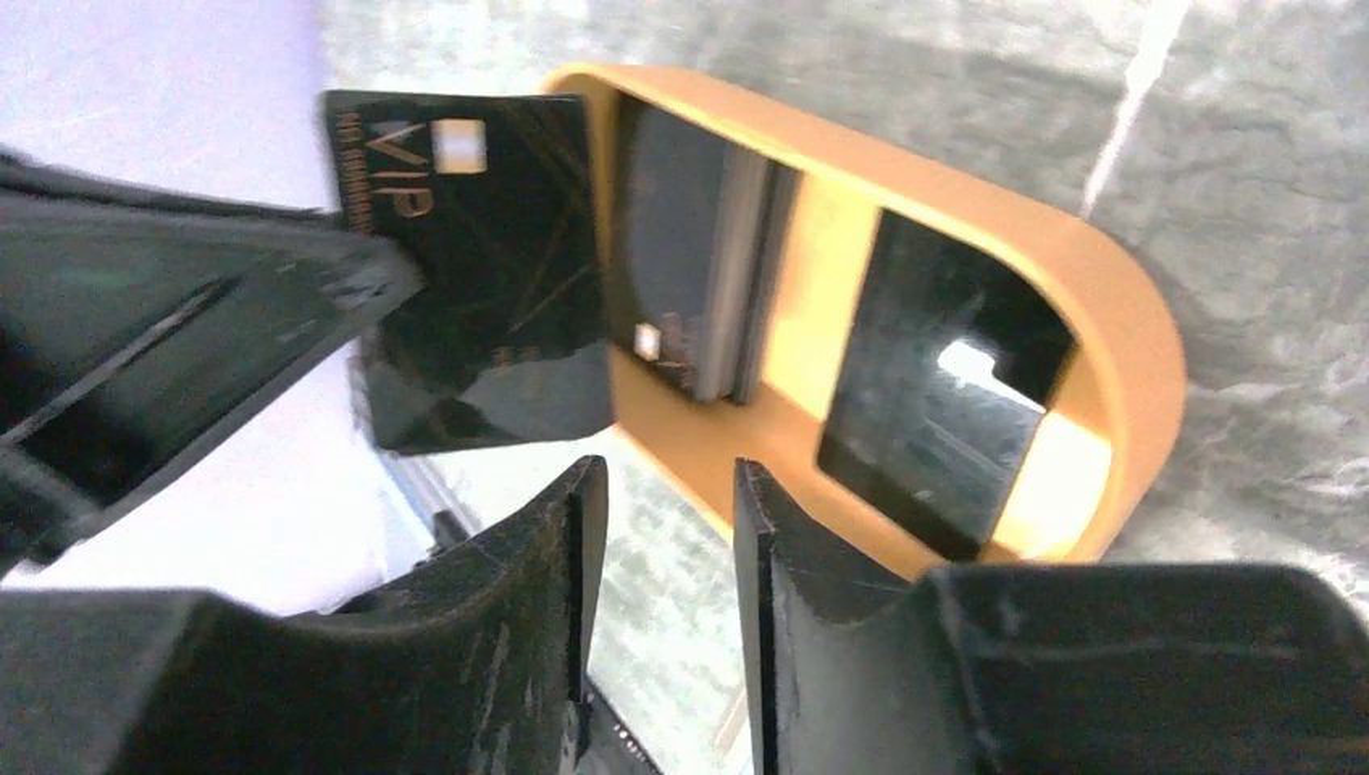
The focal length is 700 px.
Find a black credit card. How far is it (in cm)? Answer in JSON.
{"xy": [464, 168], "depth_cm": 15.1}
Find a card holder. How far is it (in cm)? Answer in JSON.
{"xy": [1029, 338], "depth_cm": 15.2}
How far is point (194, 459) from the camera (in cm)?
14.8
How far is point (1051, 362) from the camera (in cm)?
15.0
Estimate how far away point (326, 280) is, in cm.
14.9
